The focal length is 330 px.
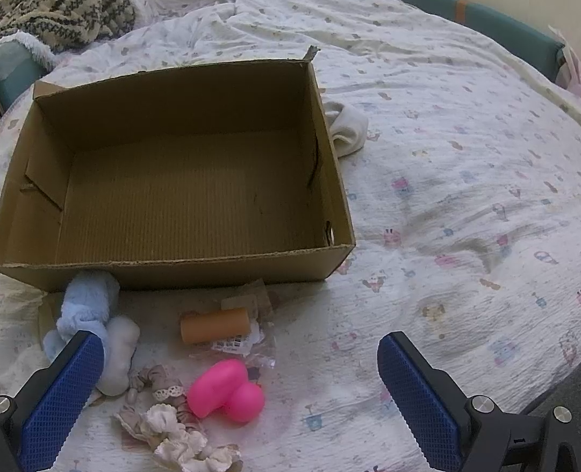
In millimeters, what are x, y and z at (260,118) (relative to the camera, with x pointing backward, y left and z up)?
(-335, 29, 125)

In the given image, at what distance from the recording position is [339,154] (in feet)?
1.302

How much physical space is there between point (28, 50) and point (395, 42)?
3.049ft

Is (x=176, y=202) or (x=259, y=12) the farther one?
(x=259, y=12)

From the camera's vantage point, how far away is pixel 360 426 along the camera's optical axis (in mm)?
191

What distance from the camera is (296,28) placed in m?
0.900

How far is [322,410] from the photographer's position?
200 mm

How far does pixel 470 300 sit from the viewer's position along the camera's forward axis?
258mm

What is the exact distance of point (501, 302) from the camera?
248 millimetres

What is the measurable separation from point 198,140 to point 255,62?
4.71 inches

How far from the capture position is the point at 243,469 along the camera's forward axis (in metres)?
0.167

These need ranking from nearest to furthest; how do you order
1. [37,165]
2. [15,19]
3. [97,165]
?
[37,165] → [97,165] → [15,19]

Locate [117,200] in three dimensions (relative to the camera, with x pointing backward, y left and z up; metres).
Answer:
(-0.312, 0.179, 0.038)

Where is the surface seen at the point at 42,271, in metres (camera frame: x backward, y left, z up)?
(-0.192, 0.180, -0.026)

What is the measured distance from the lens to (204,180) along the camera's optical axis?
329 mm

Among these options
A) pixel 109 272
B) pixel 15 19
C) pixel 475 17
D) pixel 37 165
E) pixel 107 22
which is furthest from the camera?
pixel 475 17

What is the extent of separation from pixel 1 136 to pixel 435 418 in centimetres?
62.9

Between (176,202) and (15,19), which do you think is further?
(15,19)

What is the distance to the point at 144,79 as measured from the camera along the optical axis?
25.9cm

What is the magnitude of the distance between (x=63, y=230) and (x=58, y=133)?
0.366 ft

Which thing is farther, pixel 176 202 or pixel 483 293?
pixel 176 202

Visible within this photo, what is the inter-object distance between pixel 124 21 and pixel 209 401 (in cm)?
113.0

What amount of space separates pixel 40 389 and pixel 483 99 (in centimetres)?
79.6
